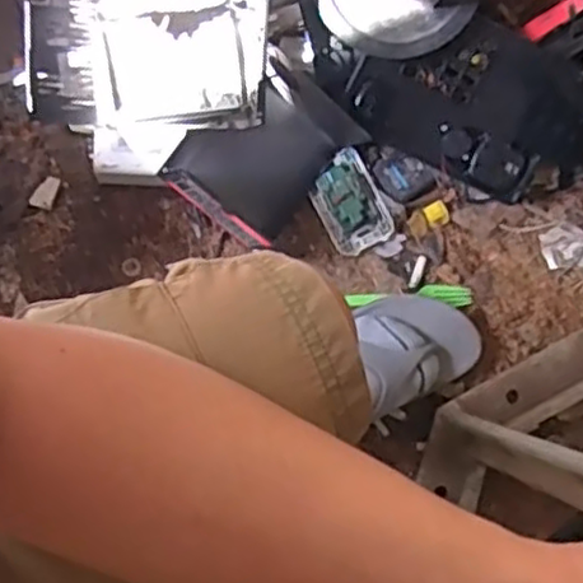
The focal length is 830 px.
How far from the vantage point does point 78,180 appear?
0.88m

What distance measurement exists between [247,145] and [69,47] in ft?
0.65

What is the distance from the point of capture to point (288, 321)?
359 mm

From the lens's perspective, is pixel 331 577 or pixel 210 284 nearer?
pixel 331 577

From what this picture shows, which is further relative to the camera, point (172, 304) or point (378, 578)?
point (172, 304)

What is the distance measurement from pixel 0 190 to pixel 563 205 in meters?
0.59

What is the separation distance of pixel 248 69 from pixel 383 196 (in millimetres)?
194

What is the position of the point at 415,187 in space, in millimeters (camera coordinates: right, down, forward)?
(132, -110, 886)

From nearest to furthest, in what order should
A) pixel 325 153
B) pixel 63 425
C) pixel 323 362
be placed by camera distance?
1. pixel 63 425
2. pixel 323 362
3. pixel 325 153

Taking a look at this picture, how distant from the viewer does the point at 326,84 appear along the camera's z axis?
2.787ft

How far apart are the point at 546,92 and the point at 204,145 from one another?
1.093 feet

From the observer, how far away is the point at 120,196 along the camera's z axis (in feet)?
2.88

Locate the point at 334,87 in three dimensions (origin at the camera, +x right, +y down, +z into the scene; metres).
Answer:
(0.044, -0.209, 0.851)

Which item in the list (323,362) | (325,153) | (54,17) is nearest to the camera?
(323,362)

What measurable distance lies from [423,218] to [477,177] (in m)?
0.07

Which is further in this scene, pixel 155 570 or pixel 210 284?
pixel 210 284

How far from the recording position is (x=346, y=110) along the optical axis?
831 millimetres

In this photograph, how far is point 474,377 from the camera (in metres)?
0.85

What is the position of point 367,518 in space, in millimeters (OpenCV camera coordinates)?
(26, 79, 293)

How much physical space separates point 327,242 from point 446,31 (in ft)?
0.78

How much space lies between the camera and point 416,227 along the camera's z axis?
2.890 feet

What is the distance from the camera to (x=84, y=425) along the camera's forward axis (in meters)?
0.28

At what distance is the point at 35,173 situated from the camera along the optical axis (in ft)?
2.89
